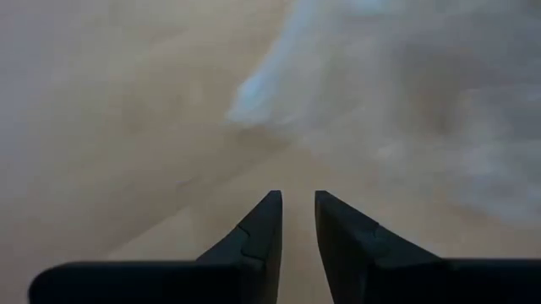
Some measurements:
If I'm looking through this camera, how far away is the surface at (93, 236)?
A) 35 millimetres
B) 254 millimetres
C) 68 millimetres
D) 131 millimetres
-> D) 131 millimetres
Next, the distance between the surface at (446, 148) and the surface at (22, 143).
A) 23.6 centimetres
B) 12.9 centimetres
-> A) 23.6 centimetres
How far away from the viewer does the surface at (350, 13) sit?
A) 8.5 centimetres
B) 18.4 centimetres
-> B) 18.4 centimetres
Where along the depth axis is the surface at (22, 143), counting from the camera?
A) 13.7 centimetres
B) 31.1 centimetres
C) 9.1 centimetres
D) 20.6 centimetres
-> A) 13.7 centimetres
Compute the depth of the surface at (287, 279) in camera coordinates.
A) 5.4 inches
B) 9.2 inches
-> A) 5.4 inches
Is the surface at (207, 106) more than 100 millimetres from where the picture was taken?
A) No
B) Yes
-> B) Yes
